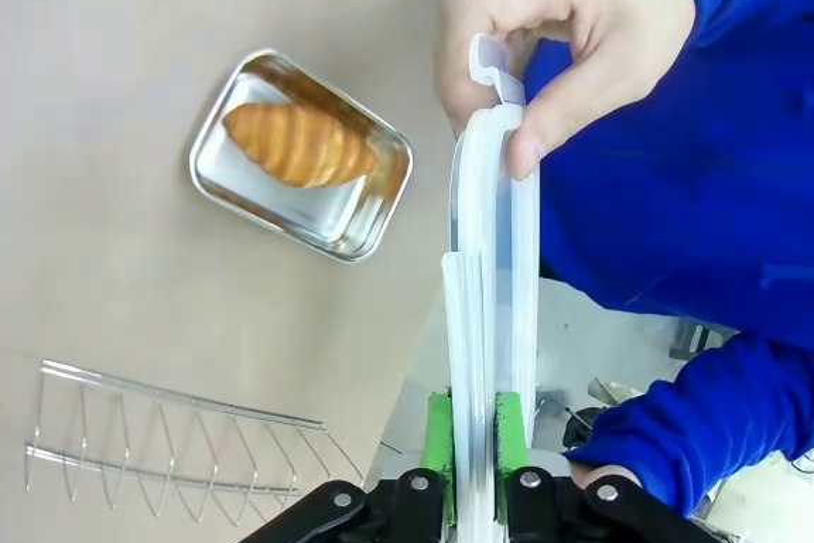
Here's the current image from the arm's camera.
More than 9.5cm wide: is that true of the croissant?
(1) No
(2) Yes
1
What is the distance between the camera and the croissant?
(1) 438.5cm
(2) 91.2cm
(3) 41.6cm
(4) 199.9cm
3
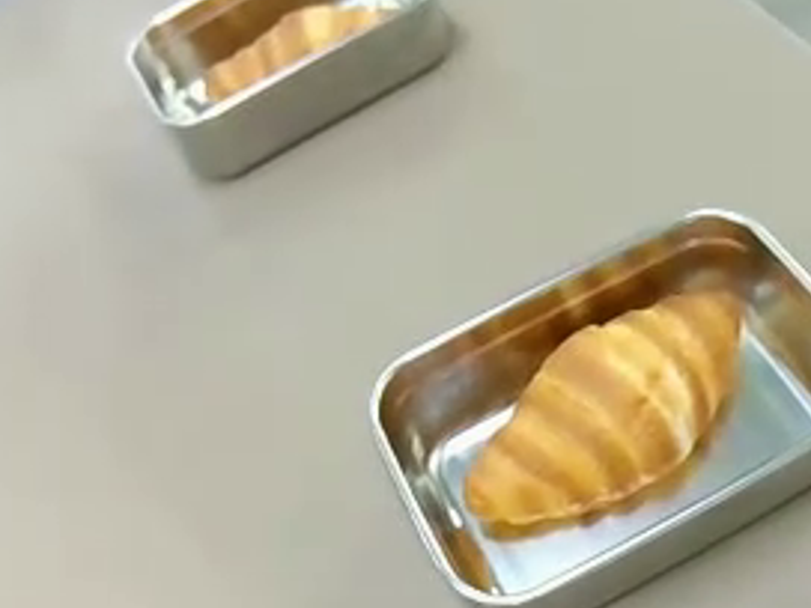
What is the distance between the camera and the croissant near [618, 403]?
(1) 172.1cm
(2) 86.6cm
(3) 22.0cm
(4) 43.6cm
4
